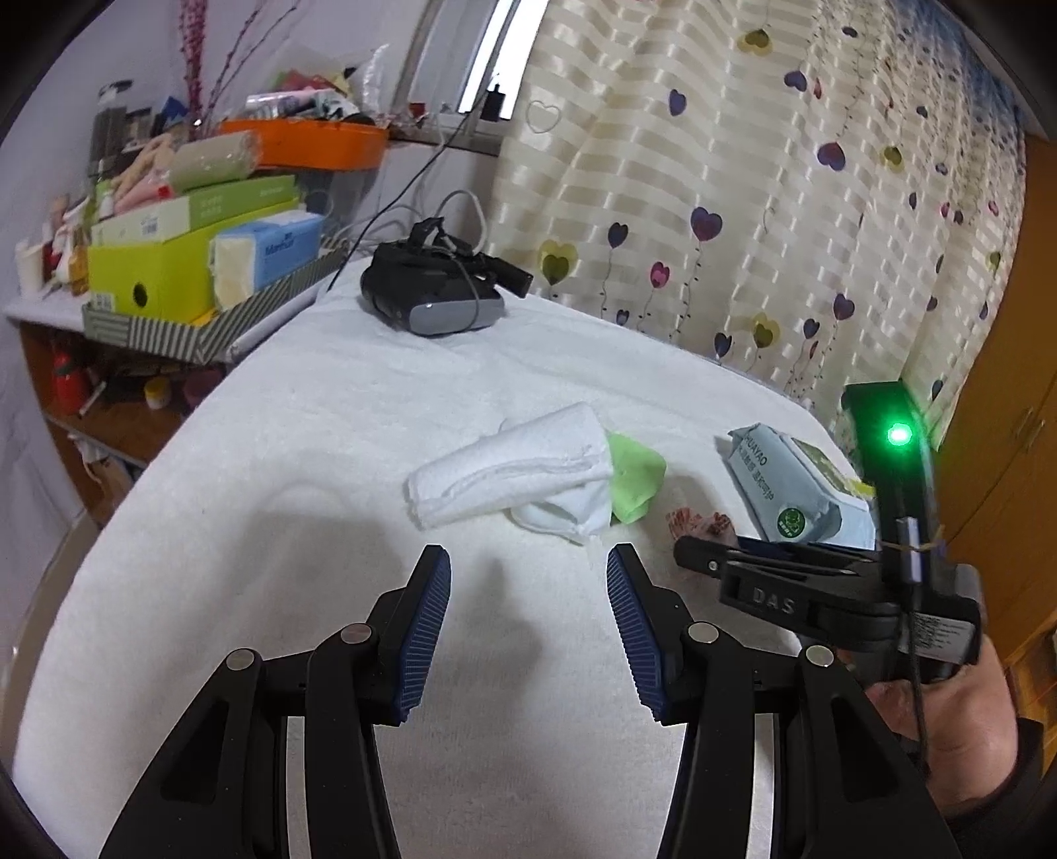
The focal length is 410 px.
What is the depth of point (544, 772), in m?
0.127
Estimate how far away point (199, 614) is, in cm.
12.5
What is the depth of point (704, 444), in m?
0.369
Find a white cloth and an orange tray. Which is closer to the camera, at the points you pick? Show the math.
White cloth: pixel (559, 451), depth ≈ 18.6 cm
Orange tray: pixel (317, 144), depth ≈ 40.4 cm
Compare the depths: 18.6 < 40.4
Closer to the camera: white cloth
